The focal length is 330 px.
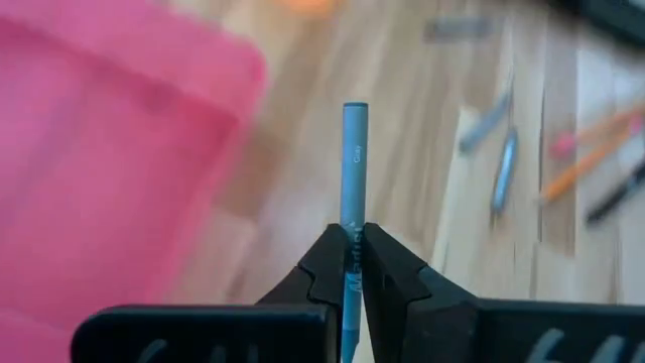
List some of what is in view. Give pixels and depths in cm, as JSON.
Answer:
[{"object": "stick", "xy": [350, 231], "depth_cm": 9.9}, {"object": "short grey crayon", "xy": [353, 162], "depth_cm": 10.2}]

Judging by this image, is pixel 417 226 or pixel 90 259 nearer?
pixel 90 259

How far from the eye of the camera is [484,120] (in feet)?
1.006

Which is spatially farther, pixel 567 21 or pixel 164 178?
pixel 567 21

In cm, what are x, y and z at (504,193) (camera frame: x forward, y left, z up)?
(28.5, -15.7, -0.8)

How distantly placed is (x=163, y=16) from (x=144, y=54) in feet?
0.129

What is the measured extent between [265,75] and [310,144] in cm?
6.9

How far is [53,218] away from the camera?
7.69 inches

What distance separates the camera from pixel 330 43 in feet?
0.955

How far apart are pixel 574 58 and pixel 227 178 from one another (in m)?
0.409

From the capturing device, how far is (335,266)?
74mm

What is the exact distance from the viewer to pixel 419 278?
0.226ft

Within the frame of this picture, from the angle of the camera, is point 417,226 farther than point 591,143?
No

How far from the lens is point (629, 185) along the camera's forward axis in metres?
0.327

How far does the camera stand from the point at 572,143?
12.87 inches

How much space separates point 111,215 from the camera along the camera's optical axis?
0.669 feet

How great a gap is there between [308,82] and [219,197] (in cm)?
12.1

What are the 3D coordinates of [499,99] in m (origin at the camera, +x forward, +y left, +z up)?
(0.321, -0.173, 0.084)
